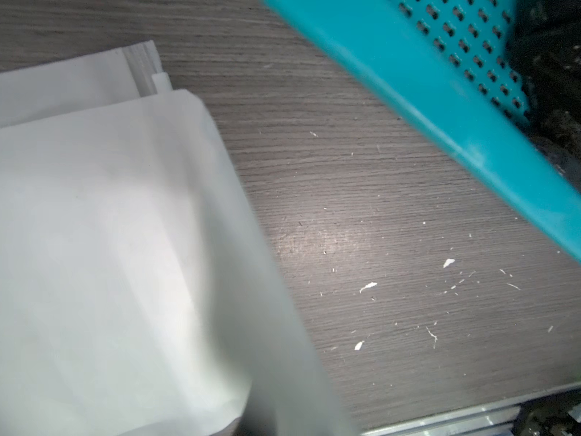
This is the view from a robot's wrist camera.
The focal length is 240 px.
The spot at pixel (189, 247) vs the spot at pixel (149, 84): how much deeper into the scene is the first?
0.033 m
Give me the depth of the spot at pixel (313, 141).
0.156 m
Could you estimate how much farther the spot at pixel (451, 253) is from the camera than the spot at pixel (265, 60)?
0.086 m
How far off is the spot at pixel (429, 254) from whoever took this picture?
0.213 m
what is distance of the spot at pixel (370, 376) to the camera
0.251 m
